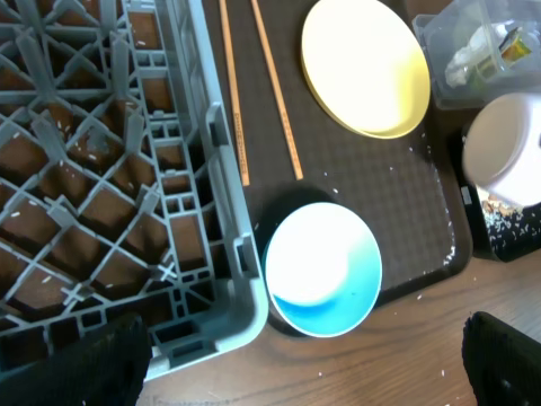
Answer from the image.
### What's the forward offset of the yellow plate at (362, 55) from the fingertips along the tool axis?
That'd be 416 mm.

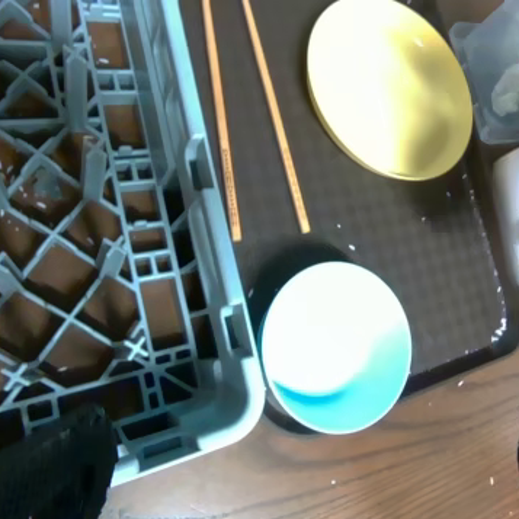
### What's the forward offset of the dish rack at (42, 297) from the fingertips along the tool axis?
That'd be 185 mm.

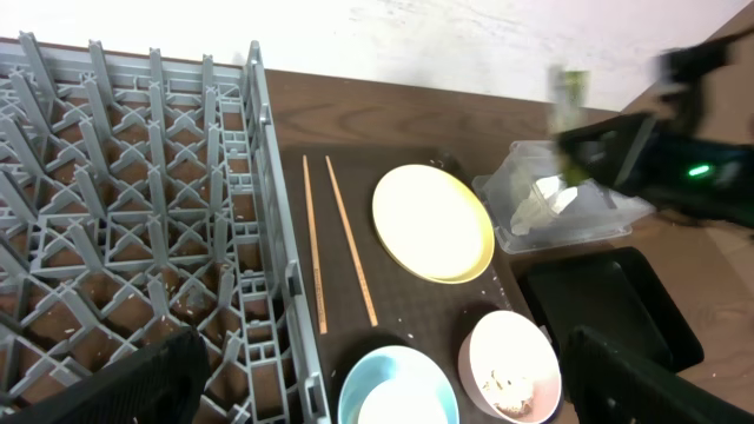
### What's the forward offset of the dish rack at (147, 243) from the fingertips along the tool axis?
That'd be 255 mm.

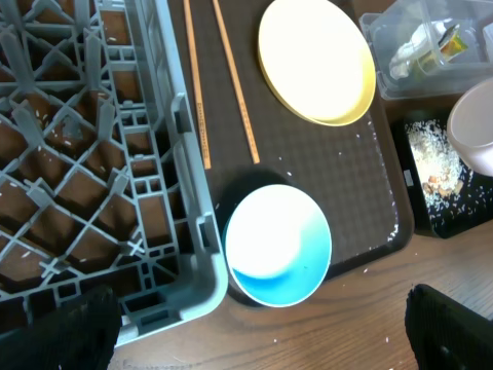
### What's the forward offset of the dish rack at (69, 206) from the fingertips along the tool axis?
That'd be 184 mm.

